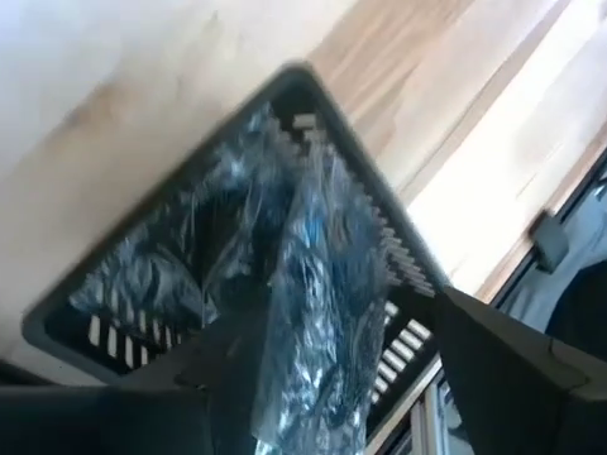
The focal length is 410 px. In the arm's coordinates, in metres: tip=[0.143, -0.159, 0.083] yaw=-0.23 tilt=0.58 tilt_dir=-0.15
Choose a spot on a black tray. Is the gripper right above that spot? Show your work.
Black tray: pixel (57, 324)
Spot straight below the gripper: (322, 277)
Offset right in the picture ≈ -0.071 m
Offset up in the picture ≈ -0.007 m
Picture right, in the arm's axes = (cos(yaw), sin(yaw)) = (cos(-0.23), sin(-0.23)) = (0.974, -0.228)
Picture up, in the arm's axes = (-sin(yaw), cos(yaw)) = (0.228, 0.974)
Move = offset right * picture right + offset up * picture up = -0.071 * (0.974, -0.228) + (-0.007) * (0.228, 0.974) = (-0.071, 0.009) m
Target = tip + move = (0.143, -0.159) + (-0.071, 0.009) = (0.072, -0.150) m
Length of the move = sqrt((-0.071)^2 + 0.009^2) = 0.072 m
Lined up (within 0.02 m)? 0.072 >= 0.02, so no
